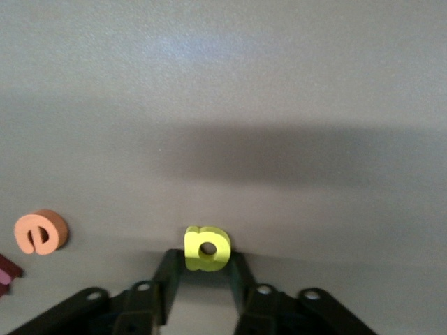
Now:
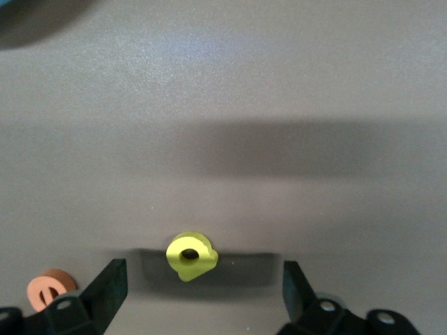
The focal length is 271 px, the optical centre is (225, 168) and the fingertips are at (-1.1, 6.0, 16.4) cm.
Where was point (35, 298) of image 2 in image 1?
[22, 237]
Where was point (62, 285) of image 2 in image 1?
[54, 227]
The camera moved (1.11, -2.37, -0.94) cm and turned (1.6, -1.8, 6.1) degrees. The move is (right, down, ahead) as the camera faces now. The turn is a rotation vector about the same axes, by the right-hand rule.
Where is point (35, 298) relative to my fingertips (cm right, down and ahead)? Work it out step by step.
Match in image 1: (22, 237)
Lens distortion: small
Without the rotation = (22, 237) rotated by (-1.6, 1.8, -6.1) degrees = (42, 264)
Parallax in y = 264 - 298 = -34 px
Pixels from centre = 264 - 168 = 96 px
Depth = (focal length × move down - pixels from centre × move ahead) / parallax = (271 × (-2.37) - 96 × (-0.94)) / (-34) = (-642.27 - (-90.24)) / (-34) = -552.03 / (-34) = 16.2 cm
Right of the camera ≈ -11.5 cm
Down from the camera ≈ 7.9 cm
Offset = (right, down, depth) - fingertips = (-11.5, 7.9, 16.2) - (-1.1, 6.0, 16.4) = (-10.4, 1.9, -0.2) cm
Would closing now pinch that exact spot? no
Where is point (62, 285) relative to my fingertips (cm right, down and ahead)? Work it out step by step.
Match in image 1: (54, 227)
Lens distortion: small
Without the rotation = (54, 227) rotated by (-1.6, 1.8, -6.1) degrees = (72, 251)
Parallax in y = 251 - 285 = -34 px
Pixels from centre = 251 - 168 = 83 px
Depth = (focal length × move down - pixels from centre × move ahead) / parallax = (271 × (-2.37) - 83 × (-0.94)) / (-34) = (-642.27 - (-78.02)) / (-34) = -564.25 / (-34) = 16.6 cm
Right of the camera ≈ -10.1 cm
Down from the camera ≈ 7.3 cm
Offset = (right, down, depth) - fingertips = (-10.1, 7.3, 16.6) - (-1.1, 6.0, 16.4) = (-9.0, 1.3, 0.2) cm
Would closing now pinch that exact spot? no
